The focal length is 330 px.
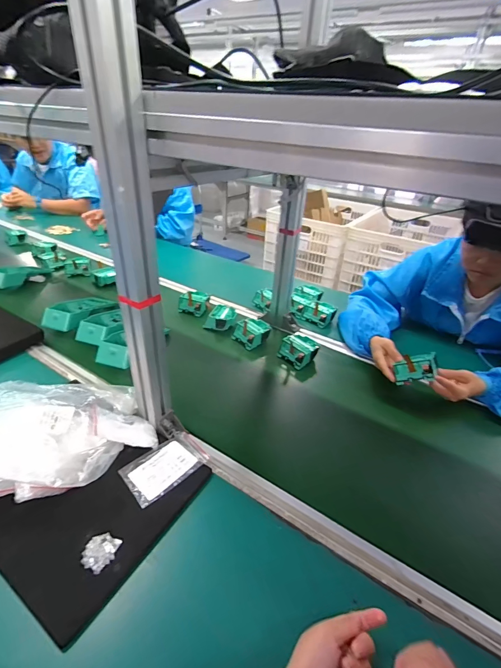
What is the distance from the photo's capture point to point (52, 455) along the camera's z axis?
1.529ft

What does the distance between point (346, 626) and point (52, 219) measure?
186.9cm

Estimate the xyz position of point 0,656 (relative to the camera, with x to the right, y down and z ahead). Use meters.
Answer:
(-0.250, 0.323, 0.332)

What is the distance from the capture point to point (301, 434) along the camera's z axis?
62.5 centimetres

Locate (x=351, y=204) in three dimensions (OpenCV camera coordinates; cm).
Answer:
(60.2, -77.2, 197.3)

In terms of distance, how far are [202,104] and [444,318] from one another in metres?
0.751

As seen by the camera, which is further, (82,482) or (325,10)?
(325,10)

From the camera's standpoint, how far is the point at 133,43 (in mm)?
319

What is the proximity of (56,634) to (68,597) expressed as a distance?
32 mm

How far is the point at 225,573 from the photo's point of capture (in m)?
0.409

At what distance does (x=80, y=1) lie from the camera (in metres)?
0.292

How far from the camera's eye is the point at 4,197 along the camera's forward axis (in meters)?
1.694

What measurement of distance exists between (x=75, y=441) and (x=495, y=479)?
26.04 inches

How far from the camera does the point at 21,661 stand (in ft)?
1.090

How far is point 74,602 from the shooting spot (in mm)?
375

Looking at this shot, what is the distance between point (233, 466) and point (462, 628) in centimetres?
33.2

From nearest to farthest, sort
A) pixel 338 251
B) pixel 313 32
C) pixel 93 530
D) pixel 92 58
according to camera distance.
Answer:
1. pixel 92 58
2. pixel 93 530
3. pixel 313 32
4. pixel 338 251

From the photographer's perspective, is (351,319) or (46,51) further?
(351,319)

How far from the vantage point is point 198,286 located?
156.8 cm

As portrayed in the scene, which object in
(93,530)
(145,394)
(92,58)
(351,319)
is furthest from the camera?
(351,319)

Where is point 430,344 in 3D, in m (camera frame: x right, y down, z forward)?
(0.476, 0.029, 0.876)

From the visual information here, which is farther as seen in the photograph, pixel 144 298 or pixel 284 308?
pixel 284 308

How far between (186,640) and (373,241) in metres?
1.470
